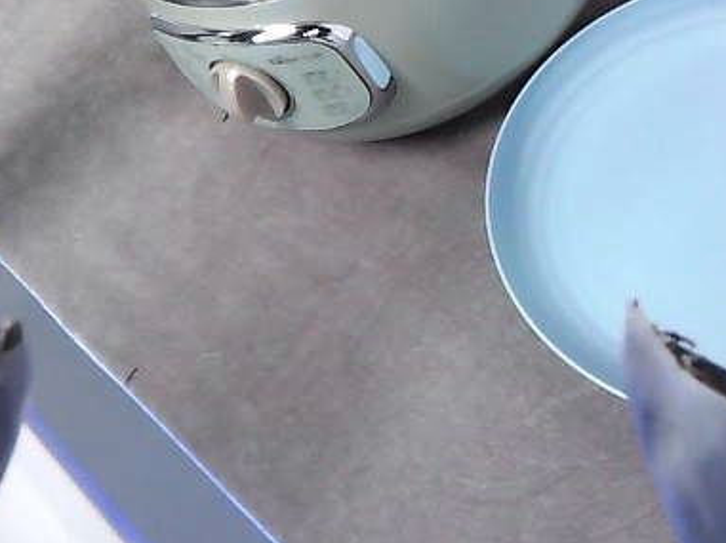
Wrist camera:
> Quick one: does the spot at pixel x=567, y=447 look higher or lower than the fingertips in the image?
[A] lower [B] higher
[A]
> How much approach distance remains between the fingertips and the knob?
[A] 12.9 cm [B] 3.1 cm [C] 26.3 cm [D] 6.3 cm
[C]
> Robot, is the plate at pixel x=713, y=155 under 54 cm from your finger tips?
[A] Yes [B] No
[A]
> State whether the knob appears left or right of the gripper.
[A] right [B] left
[B]
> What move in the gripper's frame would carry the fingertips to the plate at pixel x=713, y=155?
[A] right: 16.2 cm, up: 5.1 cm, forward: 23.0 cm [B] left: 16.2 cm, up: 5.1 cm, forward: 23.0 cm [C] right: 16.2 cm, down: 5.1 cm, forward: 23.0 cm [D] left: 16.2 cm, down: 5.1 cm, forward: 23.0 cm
[C]
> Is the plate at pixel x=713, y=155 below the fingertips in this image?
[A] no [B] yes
[A]
